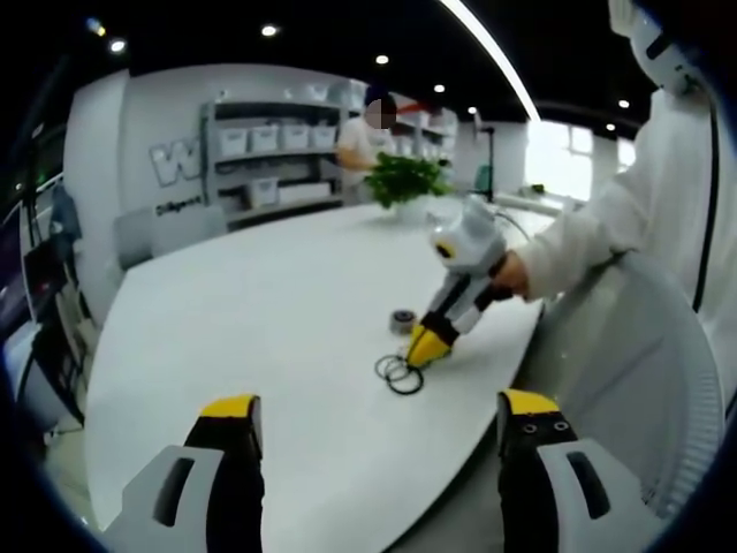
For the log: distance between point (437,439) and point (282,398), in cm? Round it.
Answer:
Roughly 17 cm.
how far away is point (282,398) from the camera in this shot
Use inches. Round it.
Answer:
Looks like 9 in.
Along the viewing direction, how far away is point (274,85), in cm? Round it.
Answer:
It's about 207 cm away.
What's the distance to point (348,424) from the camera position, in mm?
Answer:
I'd estimate 213 mm.
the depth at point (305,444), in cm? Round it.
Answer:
Point (305,444) sits about 19 cm away.
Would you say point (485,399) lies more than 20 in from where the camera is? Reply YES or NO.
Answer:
NO
